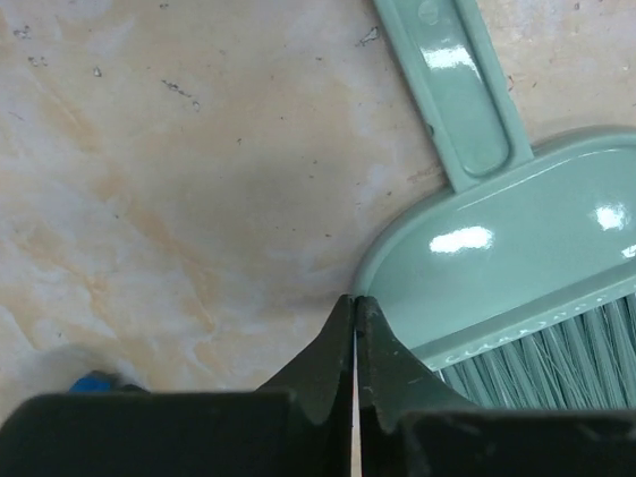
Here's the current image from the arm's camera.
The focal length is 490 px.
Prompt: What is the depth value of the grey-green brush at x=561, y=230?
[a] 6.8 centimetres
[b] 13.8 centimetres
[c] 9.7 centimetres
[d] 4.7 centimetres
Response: b

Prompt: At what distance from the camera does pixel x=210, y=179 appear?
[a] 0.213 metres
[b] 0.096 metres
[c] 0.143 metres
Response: c

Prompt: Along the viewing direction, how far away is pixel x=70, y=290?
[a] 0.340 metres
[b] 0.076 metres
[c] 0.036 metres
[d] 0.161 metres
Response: d

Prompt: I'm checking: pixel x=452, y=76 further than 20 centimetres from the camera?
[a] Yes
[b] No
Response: b

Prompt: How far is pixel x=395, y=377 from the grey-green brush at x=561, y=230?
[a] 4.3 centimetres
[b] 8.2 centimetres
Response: b

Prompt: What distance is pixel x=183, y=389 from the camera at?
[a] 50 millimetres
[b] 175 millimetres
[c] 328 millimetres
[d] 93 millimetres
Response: b

